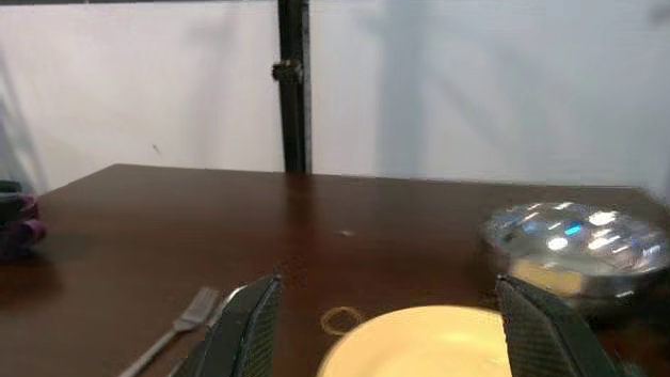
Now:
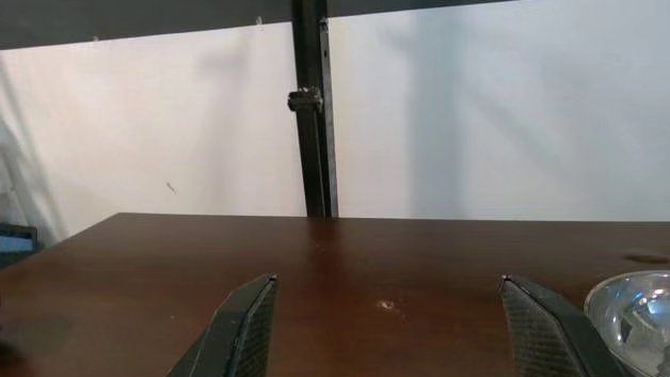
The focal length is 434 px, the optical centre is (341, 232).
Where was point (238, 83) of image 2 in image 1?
[224, 52]
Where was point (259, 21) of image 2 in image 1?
out of view
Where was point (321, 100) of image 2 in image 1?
[301, 73]
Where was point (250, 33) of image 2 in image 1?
[237, 7]
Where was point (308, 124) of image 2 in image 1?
[289, 93]
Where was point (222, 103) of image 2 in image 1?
[209, 69]
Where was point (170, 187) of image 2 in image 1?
[156, 147]
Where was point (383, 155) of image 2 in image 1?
[353, 125]
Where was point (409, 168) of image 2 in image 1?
[375, 137]
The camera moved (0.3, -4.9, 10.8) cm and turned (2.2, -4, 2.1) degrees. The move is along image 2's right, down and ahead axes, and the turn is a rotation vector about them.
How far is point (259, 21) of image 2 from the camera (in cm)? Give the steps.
Match in image 1: out of view, so can't triangulate
Depth ≈ 76.3 cm
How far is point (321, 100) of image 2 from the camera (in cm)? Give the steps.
Match in image 1: (301, 73)
Lens distortion: small
Without the rotation = (301, 73) rotated by (-2.2, 4, -2.1) degrees = (326, 93)
Disparity in y = 93 − 100 = -7 px, too small to triangulate
Depth ≈ 70.8 cm
